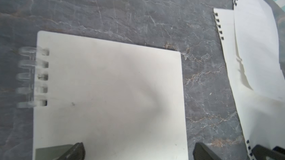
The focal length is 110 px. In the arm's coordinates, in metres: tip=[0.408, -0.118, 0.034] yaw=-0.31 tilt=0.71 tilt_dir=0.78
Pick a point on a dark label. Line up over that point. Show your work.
Dark label: at (48, 155)
Spot straight below the gripper: (128, 142)
Gap right in the picture ≈ -0.068 m
Gap up in the picture ≈ -0.003 m
Picture right, in the arm's axes = (cos(yaw), sin(yaw)) = (cos(-0.31), sin(-0.31)) = (0.952, -0.305)
Picture up, in the arm's axes = (-sin(yaw), cos(yaw)) = (0.305, 0.952)
Move = gap right × picture right + gap up × picture up = -0.068 × (0.952, -0.305) + (-0.003) × (0.305, 0.952) = (-0.066, 0.018) m
Target = tip + move = (0.408, -0.118) + (-0.066, 0.018) = (0.342, -0.100) m
Distance to move = √((-0.066)² + 0.018²) = 0.068 m
Lined up before the move (within 0.02 m)? 0.068 ≥ 0.02, so no
